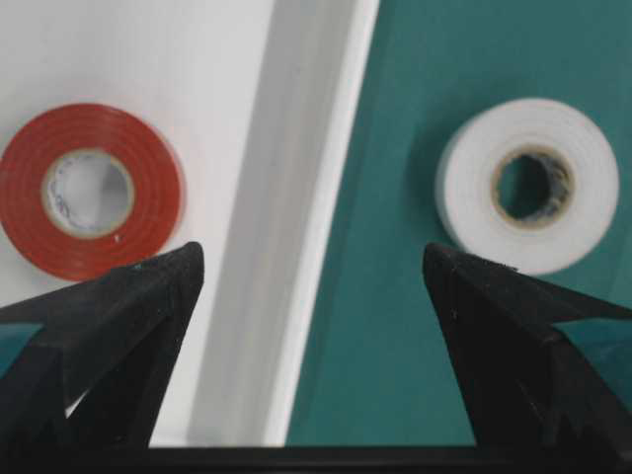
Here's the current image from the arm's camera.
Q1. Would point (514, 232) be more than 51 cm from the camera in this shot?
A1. No.

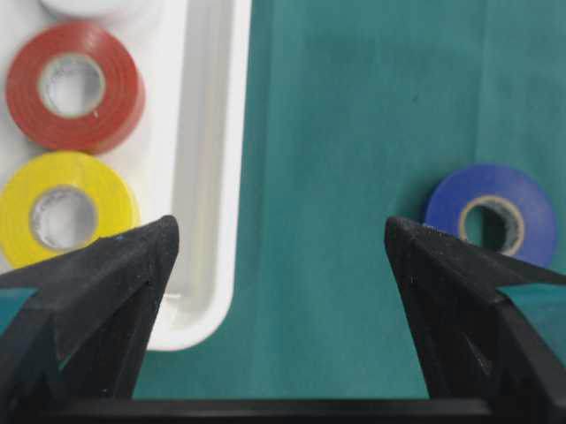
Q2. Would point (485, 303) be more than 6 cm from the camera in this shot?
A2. Yes.

